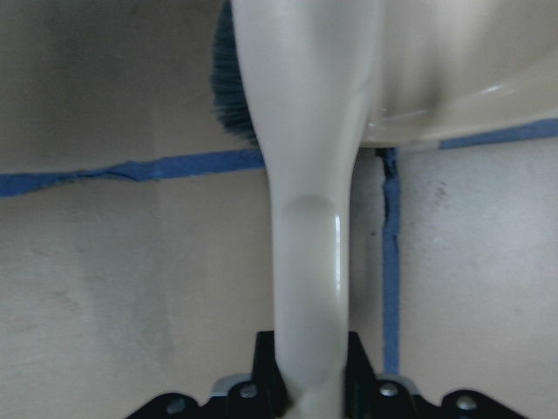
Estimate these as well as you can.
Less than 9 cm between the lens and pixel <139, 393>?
Nope.

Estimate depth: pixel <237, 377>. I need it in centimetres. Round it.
About 12 cm.

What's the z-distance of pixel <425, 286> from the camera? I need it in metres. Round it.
About 0.23 m.

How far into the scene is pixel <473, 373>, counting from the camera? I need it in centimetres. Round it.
About 25 cm.

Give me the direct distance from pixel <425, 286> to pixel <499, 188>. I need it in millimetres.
About 68 mm.

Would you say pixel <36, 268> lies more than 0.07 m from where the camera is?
Yep.

